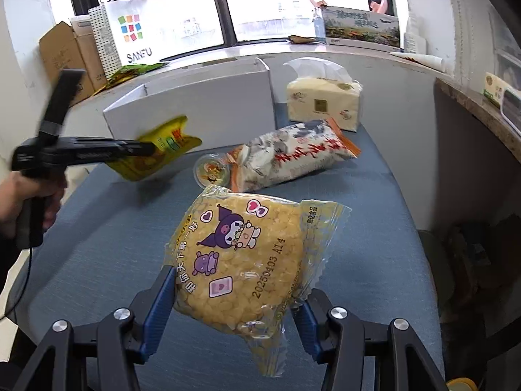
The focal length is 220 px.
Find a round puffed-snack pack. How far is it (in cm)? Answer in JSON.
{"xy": [245, 255], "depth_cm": 10.2}
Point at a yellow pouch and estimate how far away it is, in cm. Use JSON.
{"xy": [169, 138], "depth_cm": 28.5}
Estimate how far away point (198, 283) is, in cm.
10.4
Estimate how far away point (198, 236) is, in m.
0.12
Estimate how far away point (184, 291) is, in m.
0.11
